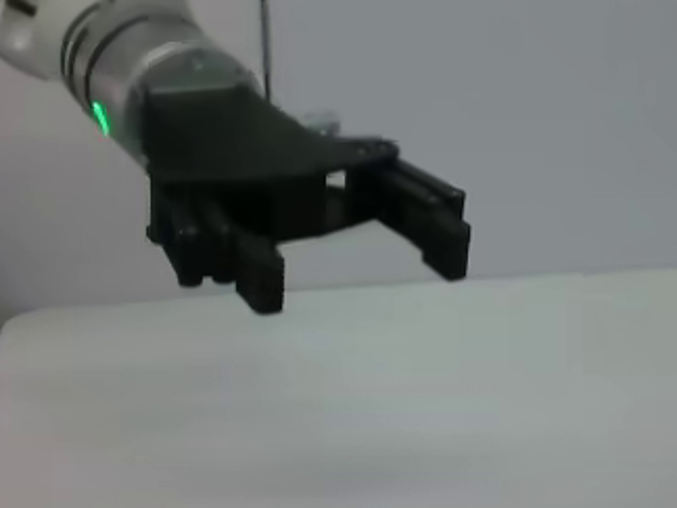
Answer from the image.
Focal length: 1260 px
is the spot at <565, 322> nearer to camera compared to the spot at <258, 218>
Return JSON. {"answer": false}
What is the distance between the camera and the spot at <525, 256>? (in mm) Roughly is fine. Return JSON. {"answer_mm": 938}
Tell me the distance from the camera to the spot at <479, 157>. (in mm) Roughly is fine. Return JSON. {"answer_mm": 911}
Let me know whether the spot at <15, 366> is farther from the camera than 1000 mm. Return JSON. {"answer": false}
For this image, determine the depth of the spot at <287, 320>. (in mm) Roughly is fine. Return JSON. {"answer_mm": 860}
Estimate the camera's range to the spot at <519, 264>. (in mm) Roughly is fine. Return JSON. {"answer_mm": 938}
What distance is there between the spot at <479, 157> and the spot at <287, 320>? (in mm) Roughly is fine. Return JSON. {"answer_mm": 185}
